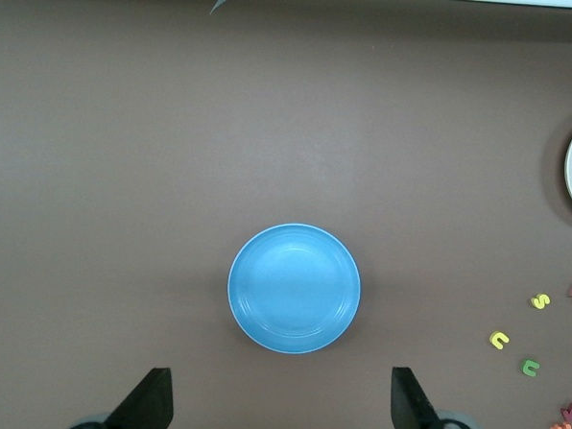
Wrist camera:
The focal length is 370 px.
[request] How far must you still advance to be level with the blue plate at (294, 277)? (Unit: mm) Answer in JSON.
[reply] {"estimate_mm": 406}
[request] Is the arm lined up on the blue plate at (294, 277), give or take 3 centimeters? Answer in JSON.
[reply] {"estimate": false}
